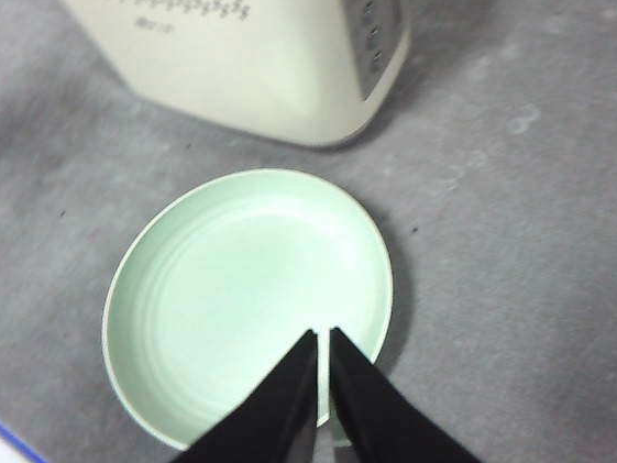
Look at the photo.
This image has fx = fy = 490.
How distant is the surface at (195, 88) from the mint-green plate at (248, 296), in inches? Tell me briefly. From the mint-green plate at (248, 296) to the surface at (195, 88) it is 6.5 in.
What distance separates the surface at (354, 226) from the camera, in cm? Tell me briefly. From the viewpoint of this photo, the surface at (354, 226) is 34.6 cm away.
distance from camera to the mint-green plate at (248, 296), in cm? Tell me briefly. The camera sees the mint-green plate at (248, 296) at a depth of 35.5 cm.
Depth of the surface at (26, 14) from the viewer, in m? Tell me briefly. The camera sees the surface at (26, 14) at a depth of 0.601 m.
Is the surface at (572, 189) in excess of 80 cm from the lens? no
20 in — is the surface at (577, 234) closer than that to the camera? yes
